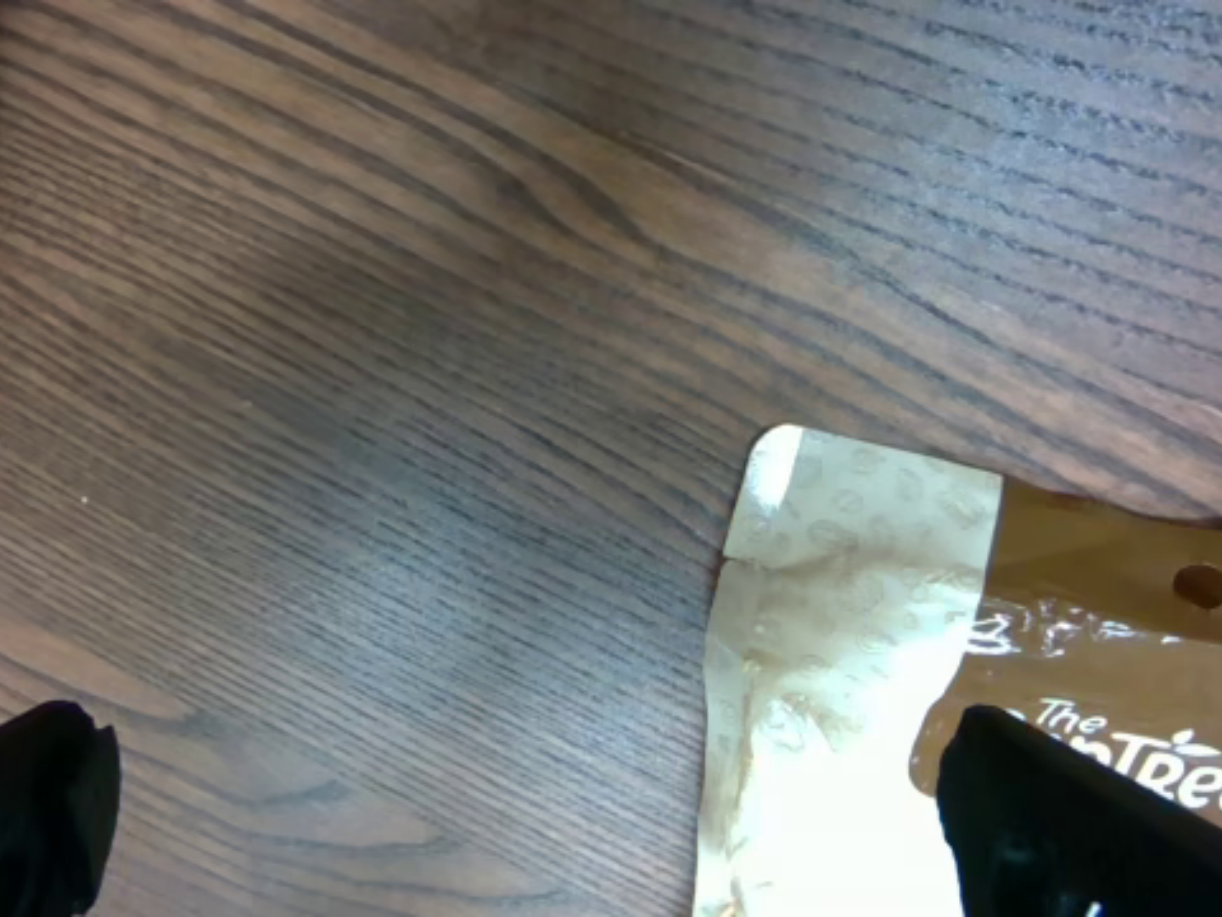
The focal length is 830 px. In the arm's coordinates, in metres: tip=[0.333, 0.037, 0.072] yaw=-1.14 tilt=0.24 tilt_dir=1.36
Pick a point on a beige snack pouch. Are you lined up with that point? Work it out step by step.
Beige snack pouch: pixel (935, 589)
Spot straight below the gripper: (571, 503)
Gap right in the picture ≈ 0.071 m
Gap up in the picture ≈ -0.010 m
Picture right, in the arm's axes = (cos(yaw), sin(yaw)) = (cos(-1.14), sin(-1.14)) = (0.418, -0.909)
Picture up, in the arm's axes = (-sin(yaw), cos(yaw)) = (0.909, 0.418)
Move = gap right × picture right + gap up × picture up = 0.071 × (0.418, -0.909) + (-0.010) × (0.909, 0.418) = (0.021, -0.069) m
Target = tip + move = (0.333, 0.037) + (0.021, -0.069) = (0.354, -0.032) m
Distance to move = √(0.021² + (-0.069)²) = 0.072 m
Lined up (within 0.02 m)? 0.072 ≥ 0.02, so no
